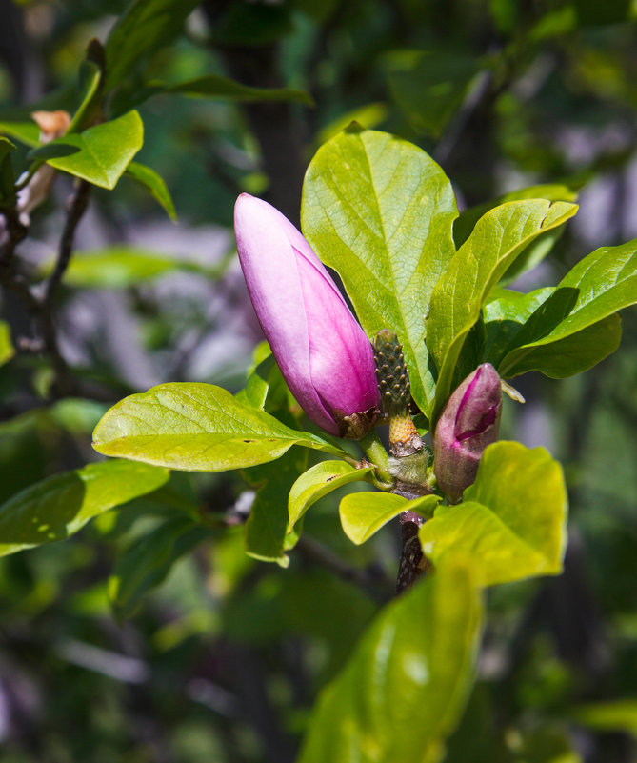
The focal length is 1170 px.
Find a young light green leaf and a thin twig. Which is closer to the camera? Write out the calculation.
Young light green leaf: pixel (382, 232), depth ~ 30.4 cm
Thin twig: pixel (68, 238), depth ~ 35.2 cm
Compare the depths: 30.4 < 35.2
Closer: young light green leaf
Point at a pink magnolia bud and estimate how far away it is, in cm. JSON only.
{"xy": [307, 321], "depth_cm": 27.3}
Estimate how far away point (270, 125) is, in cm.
43.2
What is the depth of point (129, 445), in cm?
26.6
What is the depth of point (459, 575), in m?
0.21
